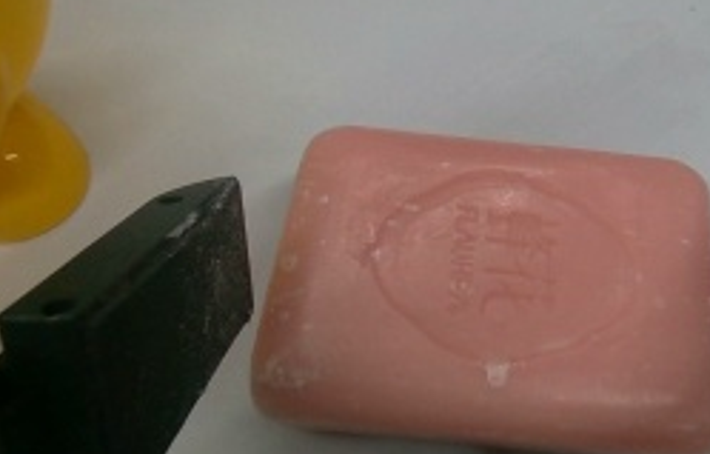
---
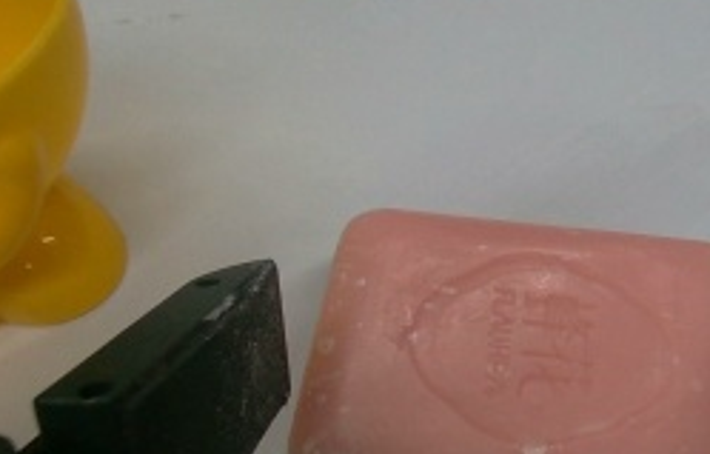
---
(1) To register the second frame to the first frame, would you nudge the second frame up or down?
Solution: up
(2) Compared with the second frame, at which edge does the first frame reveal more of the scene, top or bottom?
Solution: bottom
